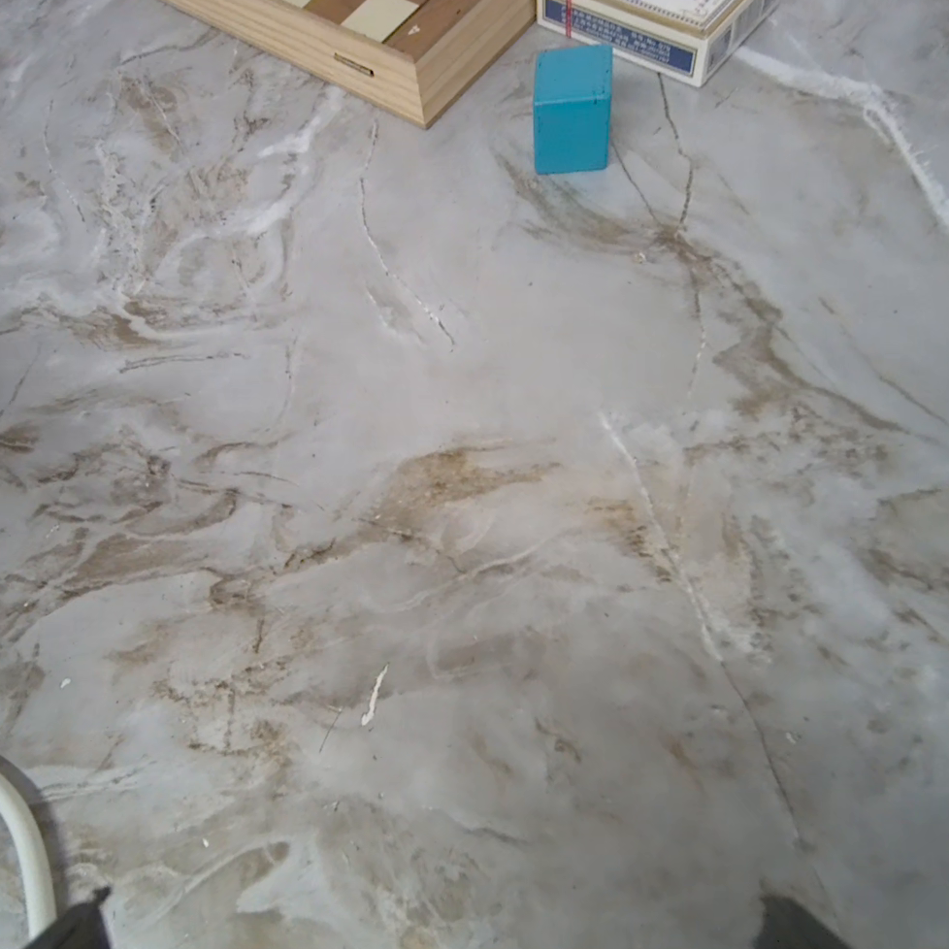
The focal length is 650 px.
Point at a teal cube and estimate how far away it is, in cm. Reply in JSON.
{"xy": [569, 72], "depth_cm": 25.0}
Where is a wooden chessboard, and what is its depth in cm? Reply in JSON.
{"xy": [401, 44], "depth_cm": 27.3}
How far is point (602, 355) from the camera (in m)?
0.235
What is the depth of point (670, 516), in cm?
20.9
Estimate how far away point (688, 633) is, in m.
0.195
